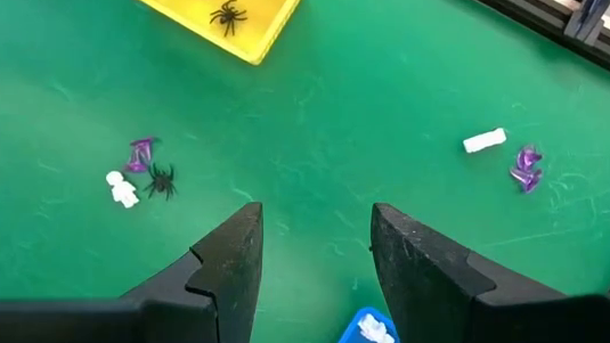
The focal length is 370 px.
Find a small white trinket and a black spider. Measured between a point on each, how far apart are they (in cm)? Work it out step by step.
Small white trinket: at (124, 189), depth ≈ 32.9 cm
Black spider: at (228, 14), depth ≈ 33.9 cm
Difference across the image ≈ 18.4 cm
Depth difference = 33.9 - 32.9 = 1.0 cm
Total distance = √(difference across the image² + depth difference²) = √(18.4² + 1.0²) = 18.4 cm
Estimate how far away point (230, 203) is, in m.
0.326
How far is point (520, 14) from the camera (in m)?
0.317
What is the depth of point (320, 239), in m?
0.318
